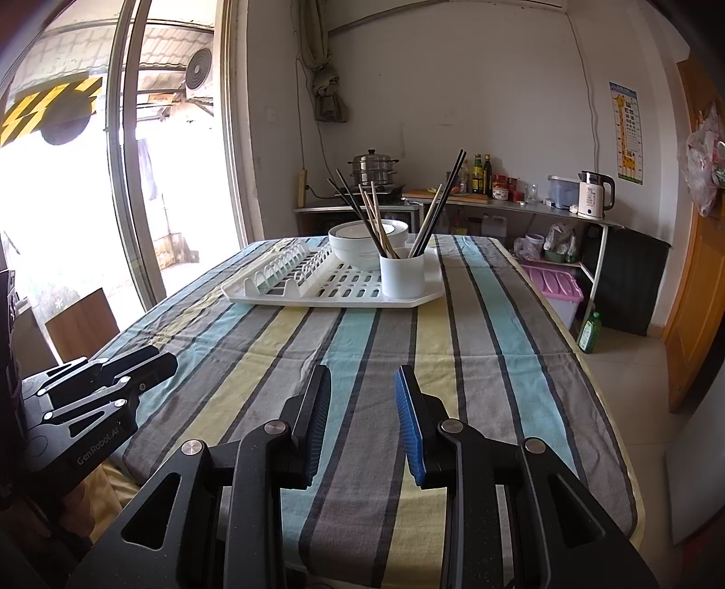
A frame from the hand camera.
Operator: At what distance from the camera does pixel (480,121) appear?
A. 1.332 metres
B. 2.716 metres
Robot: A
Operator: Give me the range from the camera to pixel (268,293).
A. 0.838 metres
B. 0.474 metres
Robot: B
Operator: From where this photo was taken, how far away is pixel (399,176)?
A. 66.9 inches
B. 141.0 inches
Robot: A
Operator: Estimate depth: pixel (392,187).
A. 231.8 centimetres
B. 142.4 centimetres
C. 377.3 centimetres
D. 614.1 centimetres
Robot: B
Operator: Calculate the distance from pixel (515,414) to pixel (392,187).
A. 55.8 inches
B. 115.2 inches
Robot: A
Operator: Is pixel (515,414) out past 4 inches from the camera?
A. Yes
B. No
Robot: A
